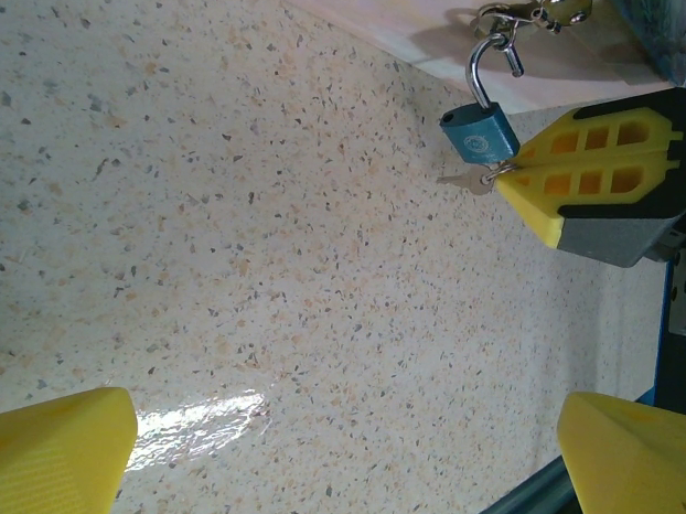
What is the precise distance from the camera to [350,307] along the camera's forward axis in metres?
0.188

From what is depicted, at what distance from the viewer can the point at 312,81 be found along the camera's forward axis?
0.164m

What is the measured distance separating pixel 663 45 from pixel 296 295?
183 mm

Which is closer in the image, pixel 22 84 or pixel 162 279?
pixel 22 84

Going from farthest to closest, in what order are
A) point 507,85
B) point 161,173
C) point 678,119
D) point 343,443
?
point 507,85 > point 343,443 > point 678,119 > point 161,173

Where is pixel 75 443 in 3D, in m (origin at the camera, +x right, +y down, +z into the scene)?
(-0.047, 0.033, 0.075)

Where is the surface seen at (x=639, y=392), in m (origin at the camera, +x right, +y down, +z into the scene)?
(0.378, 0.173, 0.546)

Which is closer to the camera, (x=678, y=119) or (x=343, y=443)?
(x=678, y=119)

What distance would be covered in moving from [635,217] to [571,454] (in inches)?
3.79

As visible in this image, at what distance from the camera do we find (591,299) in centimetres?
39.7

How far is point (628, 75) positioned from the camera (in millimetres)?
192

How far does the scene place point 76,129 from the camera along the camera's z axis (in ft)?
0.373

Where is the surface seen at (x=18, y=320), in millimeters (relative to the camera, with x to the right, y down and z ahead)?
(-83, 16, 109)

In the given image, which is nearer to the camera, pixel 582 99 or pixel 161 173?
pixel 161 173

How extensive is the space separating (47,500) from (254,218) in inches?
3.96

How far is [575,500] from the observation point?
0.409 metres

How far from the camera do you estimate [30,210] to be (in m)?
0.108

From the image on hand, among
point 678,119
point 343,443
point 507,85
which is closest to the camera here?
point 678,119

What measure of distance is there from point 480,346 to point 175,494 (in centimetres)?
19.0

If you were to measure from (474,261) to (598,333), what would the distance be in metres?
0.250

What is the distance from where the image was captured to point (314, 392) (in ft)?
0.585

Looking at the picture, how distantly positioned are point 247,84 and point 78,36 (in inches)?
2.00

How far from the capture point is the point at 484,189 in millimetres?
197
